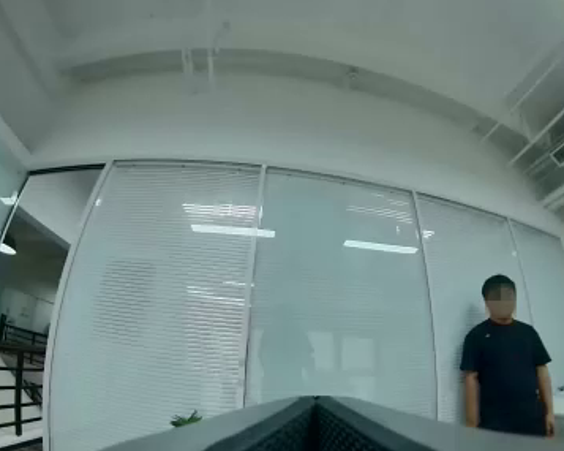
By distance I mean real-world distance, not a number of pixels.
So how far is the point at x=233, y=323 from the point at x=280, y=75?
Answer: Approximately 7.6 ft.
Between the point at x=302, y=141 and the point at x=233, y=323, which is further from where the shot was taken?
Answer: The point at x=302, y=141.
hey which is further back, the point at x=487, y=377 or the point at x=280, y=75
Answer: The point at x=280, y=75.
Say the depth of the point at x=411, y=140.
Answer: Approximately 6.7 ft.
